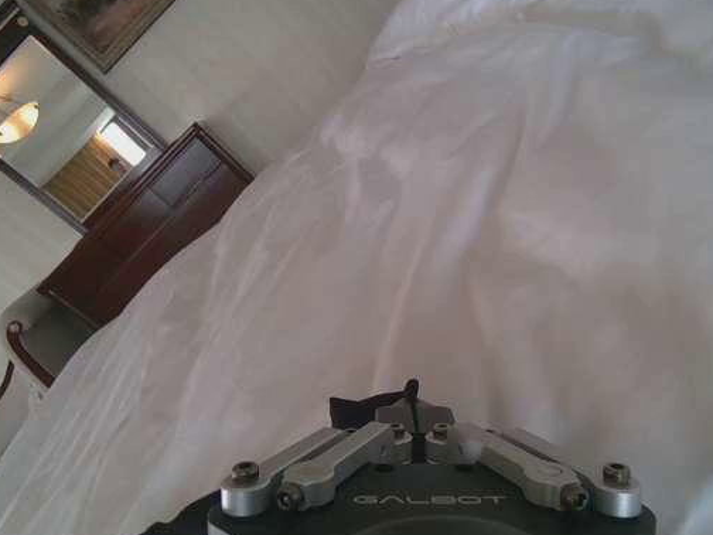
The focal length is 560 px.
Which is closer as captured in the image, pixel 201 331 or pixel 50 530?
pixel 50 530

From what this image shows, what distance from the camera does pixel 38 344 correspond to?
272.6 cm

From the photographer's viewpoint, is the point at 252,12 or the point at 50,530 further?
the point at 252,12

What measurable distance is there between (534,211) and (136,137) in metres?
3.210

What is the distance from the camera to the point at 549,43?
451 millimetres

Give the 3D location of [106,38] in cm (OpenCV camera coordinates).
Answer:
(-131.2, -120.3, 302.0)

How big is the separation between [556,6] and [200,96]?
9.549ft

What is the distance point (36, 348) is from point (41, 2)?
5.748ft

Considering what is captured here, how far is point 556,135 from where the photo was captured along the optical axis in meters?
0.320

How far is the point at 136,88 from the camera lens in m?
3.112

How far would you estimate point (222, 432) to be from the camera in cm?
37.7

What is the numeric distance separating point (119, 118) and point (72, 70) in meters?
0.314

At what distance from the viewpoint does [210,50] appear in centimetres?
313.5

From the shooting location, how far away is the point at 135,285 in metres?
2.915

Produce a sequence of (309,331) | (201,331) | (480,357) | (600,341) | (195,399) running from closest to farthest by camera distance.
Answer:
(600,341), (480,357), (309,331), (195,399), (201,331)

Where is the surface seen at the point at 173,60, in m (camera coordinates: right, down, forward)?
(-0.996, -1.130, 3.112)

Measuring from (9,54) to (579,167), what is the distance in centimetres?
340.0

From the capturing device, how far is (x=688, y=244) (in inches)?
7.33

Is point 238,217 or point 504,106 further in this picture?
point 238,217

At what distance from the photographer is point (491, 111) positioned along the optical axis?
0.444 meters

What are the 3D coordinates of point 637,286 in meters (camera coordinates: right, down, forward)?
(0.102, 0.007, 0.196)

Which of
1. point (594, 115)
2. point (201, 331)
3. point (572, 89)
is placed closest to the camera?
point (594, 115)

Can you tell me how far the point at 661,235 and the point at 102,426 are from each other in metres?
0.651
